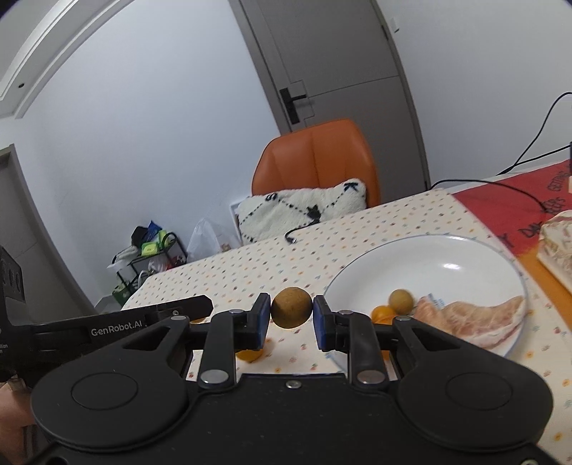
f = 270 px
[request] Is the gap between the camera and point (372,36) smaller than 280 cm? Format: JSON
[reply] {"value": true}
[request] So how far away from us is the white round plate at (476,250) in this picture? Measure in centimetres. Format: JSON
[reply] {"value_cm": 25.2}
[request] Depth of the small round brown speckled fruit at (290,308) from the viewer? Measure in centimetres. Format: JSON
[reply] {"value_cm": 12.8}
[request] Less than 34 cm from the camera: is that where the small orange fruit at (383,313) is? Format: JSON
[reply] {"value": true}
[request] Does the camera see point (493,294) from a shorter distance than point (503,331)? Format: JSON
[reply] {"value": false}
